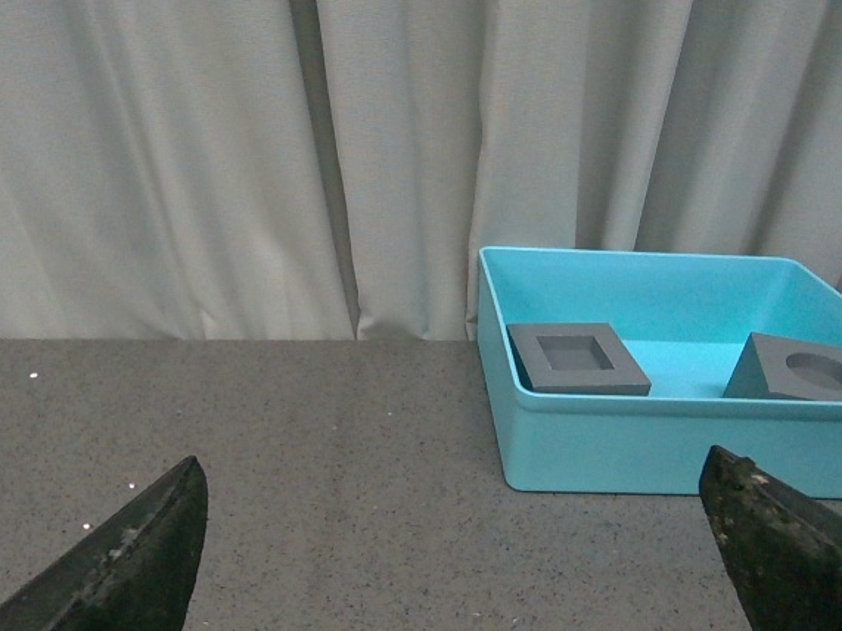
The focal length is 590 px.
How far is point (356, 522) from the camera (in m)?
0.423
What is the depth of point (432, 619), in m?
0.361
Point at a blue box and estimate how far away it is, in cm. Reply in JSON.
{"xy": [592, 450], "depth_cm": 41.6}
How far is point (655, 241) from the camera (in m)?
0.609
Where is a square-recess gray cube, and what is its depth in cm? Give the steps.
Position in the image: (565, 357)
Opposite edges: (521, 358), (633, 358)
Span in the image = 633 - 521 = 112 px
Real span ≈ 8.9 cm
Depth = focal length × real span / span in the image = 590 × 8.9 / 112 = 46.9 cm
